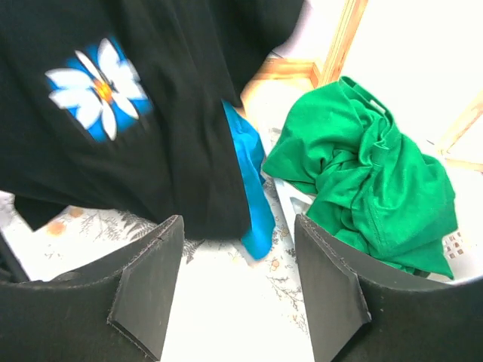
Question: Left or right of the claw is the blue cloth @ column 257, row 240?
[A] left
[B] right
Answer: B

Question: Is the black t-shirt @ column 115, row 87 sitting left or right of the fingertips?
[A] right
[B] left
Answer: B

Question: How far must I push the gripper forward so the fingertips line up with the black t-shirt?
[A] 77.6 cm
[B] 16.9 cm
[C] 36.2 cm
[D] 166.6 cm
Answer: B

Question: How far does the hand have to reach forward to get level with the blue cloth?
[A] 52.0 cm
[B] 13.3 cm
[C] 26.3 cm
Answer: B

